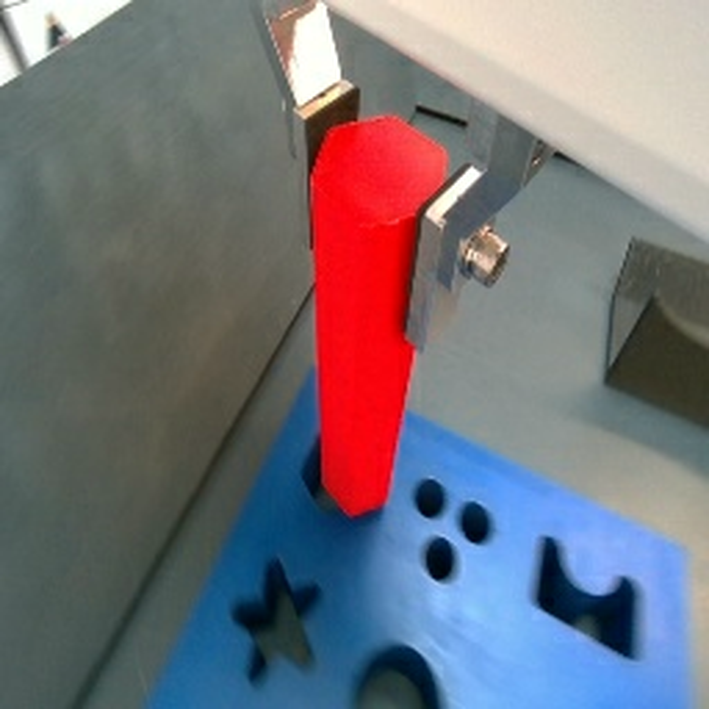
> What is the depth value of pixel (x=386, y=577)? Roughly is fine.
22 cm.
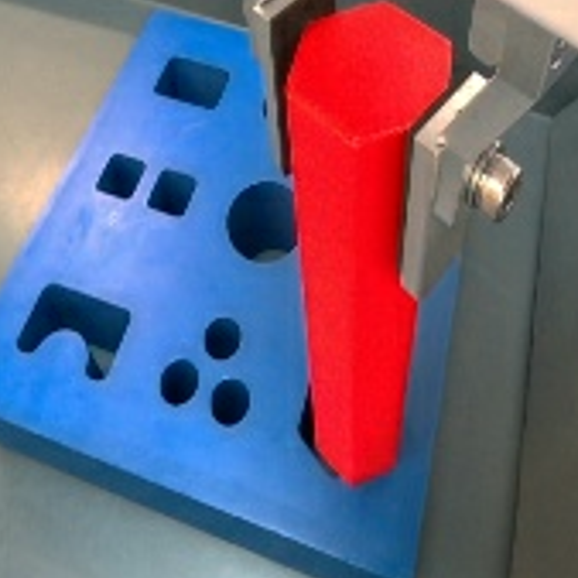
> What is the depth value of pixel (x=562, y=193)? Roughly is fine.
34 cm.
